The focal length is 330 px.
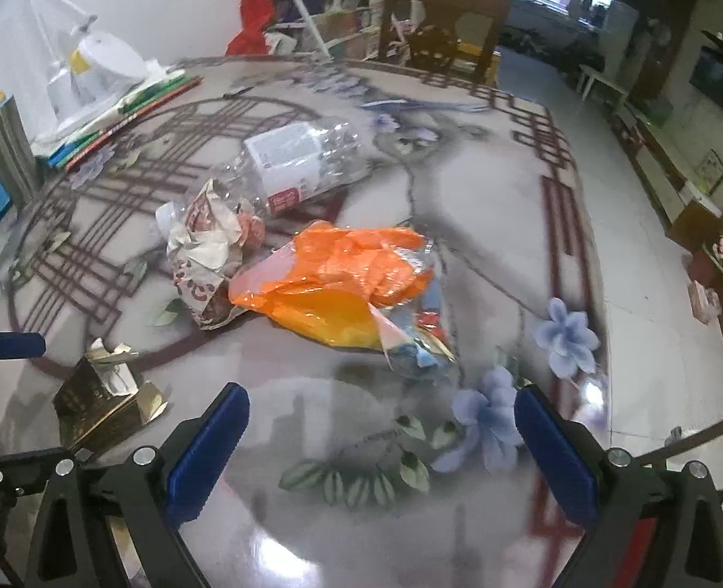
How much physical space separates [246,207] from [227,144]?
0.182m

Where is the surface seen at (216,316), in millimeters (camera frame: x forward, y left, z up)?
(181, 86, -13)

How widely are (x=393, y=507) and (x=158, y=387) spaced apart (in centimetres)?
15.5

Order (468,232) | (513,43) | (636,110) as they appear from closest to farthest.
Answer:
(468,232) → (636,110) → (513,43)

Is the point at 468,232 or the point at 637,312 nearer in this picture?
the point at 468,232

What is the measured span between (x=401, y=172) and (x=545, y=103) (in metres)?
3.285

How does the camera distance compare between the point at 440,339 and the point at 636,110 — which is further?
the point at 636,110

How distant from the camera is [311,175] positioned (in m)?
0.234

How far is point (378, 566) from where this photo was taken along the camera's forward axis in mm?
125

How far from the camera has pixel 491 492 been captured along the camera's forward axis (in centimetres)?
14.8

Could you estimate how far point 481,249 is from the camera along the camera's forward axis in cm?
24.7

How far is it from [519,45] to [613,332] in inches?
185.05

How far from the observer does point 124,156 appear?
0.322 metres

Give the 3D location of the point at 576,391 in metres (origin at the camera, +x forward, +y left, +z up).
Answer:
(0.181, -0.144, -0.066)

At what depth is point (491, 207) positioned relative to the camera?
27.9 centimetres

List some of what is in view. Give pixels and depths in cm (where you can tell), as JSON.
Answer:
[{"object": "crumpled red-and-white paper", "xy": [204, 257], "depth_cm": 16.1}, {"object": "crushed clear bottle", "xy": [296, 166]}, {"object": "orange plastic bag", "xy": [338, 284], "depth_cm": 16.1}]

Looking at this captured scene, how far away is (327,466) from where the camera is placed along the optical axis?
0.156 m

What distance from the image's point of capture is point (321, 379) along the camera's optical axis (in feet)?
0.606
